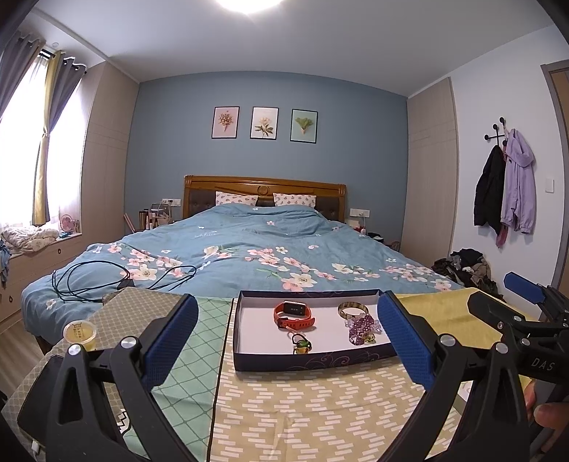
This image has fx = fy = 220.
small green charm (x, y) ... x=301, y=344
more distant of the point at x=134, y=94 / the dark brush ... not found
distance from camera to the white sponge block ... not visible
